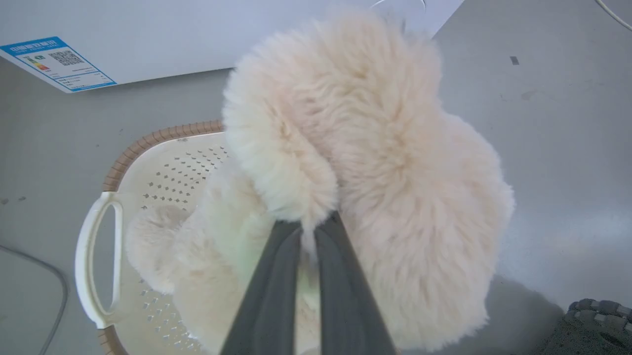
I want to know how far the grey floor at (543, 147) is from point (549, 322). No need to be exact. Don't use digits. thirty-two centimetres
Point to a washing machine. (147, 34)
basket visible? yes
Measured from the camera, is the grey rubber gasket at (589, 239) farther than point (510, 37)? no grey rubber gasket visible
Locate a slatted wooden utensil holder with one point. not in this picture
